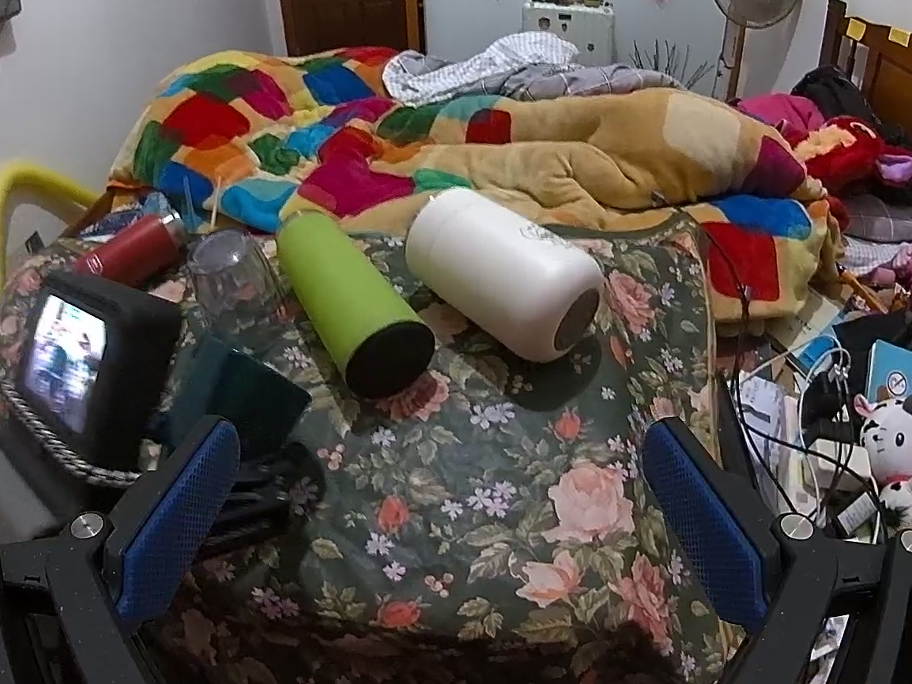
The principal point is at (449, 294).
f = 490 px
Input: pos of the white bottle relative to cam, x right, y down, z forward, in metres
Output: (0.056, 0.000, 0.296)
